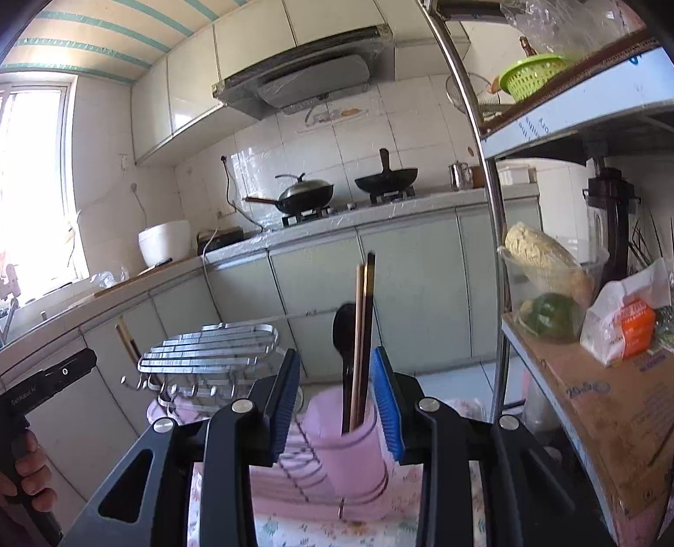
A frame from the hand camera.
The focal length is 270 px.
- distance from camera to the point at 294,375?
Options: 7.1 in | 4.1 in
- 4.1 in
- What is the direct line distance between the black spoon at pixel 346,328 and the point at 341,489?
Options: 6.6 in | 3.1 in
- 6.6 in
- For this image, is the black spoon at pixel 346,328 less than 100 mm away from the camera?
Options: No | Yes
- No
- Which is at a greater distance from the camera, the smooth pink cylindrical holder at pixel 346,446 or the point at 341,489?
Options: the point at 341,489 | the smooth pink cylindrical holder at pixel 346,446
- the point at 341,489
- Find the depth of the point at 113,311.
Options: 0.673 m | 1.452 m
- 0.673 m
